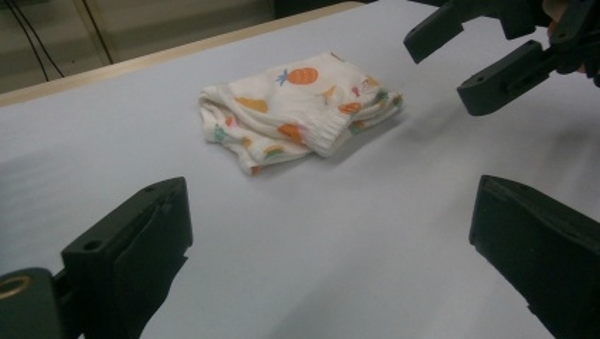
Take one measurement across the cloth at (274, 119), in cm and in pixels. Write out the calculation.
Real size ≈ 15.1 cm
Endpoints: (205, 139), (383, 88)
Size in the image = √((383 − 205)² + (139 − 88)²) = 185 px
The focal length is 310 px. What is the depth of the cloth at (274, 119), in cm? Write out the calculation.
Distance from the camera = focal length × real size / size in the image = 310 × 15.1 / 185 = 25.3 cm
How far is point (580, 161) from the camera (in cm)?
22.6
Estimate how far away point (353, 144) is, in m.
0.247
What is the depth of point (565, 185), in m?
0.208
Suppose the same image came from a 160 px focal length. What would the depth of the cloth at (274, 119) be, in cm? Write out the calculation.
Distance from the camera = focal length × real size / size in the image = 160 × 15.1 / 185 = 13.1 cm
